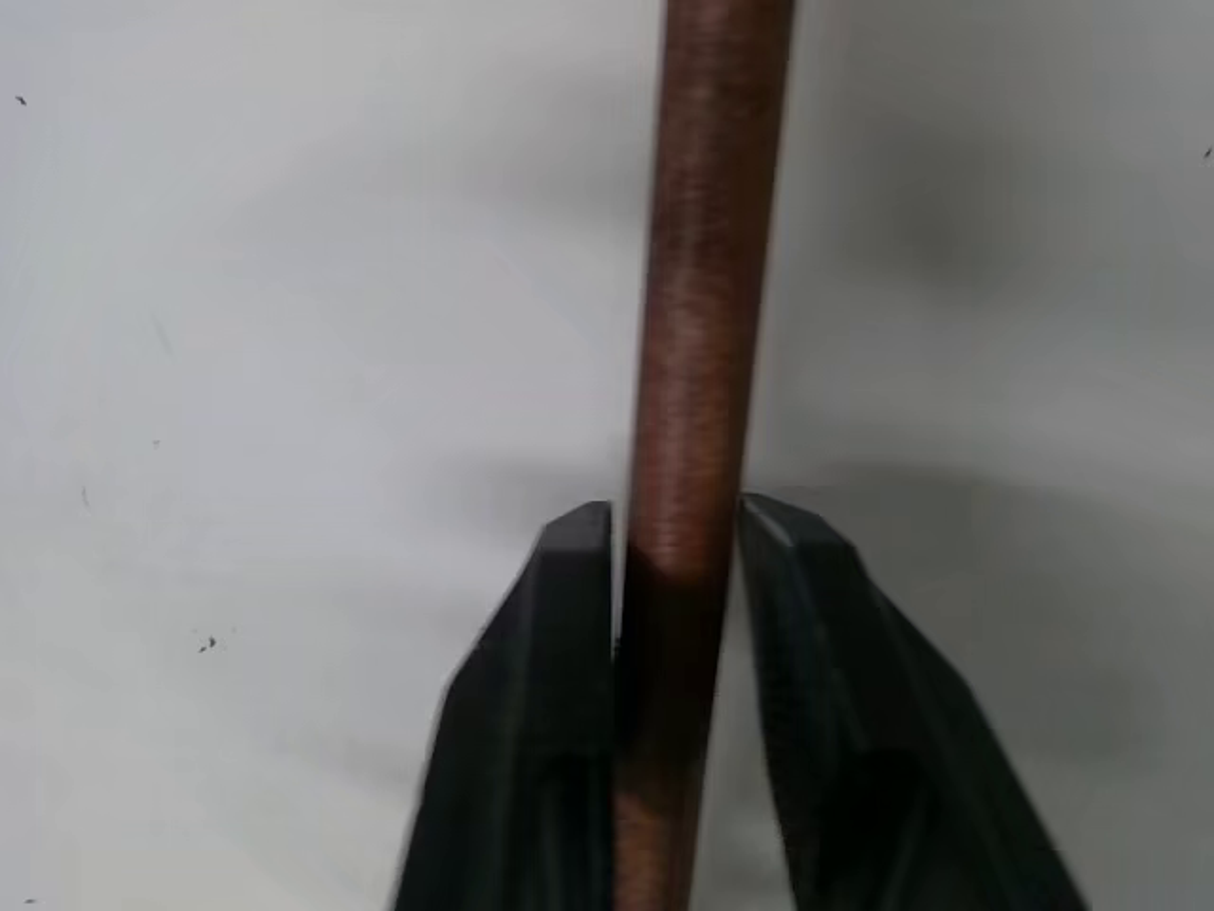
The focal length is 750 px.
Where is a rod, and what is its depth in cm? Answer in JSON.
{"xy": [723, 46], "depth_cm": 7.2}
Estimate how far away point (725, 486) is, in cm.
8.5
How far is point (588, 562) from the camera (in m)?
0.074
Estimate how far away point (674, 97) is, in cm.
7.5
